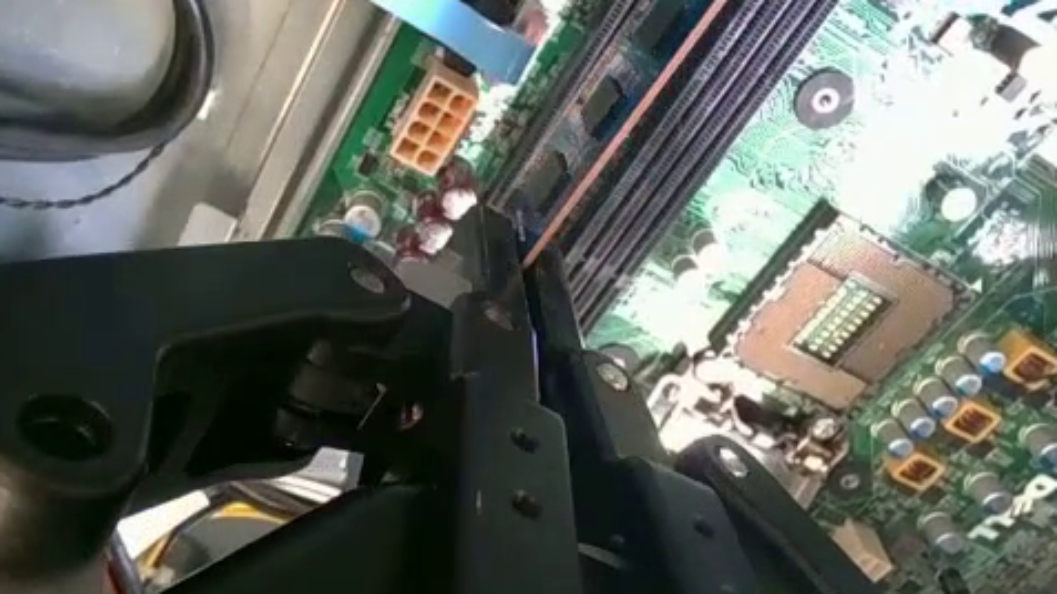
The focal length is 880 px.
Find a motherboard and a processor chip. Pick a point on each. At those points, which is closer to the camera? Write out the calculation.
Motherboard: pixel (838, 129), depth ≈ 17.8 cm
Processor chip: pixel (854, 304), depth ≈ 19.9 cm
Depths: 17.8 < 19.9
Closer: motherboard
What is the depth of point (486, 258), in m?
0.140
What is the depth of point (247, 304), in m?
0.092
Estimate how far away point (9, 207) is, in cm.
20.1
